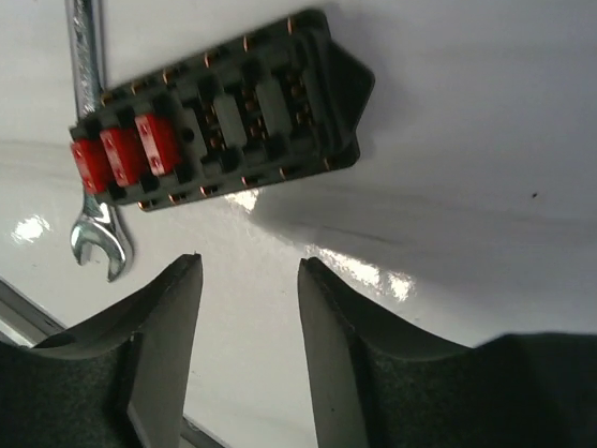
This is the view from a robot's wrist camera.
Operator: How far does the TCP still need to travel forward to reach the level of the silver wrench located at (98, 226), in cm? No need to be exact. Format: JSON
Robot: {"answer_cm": 5}
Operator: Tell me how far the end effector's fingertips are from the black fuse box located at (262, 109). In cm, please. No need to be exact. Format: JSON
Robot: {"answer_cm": 5}
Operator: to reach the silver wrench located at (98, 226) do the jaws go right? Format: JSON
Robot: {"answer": false}
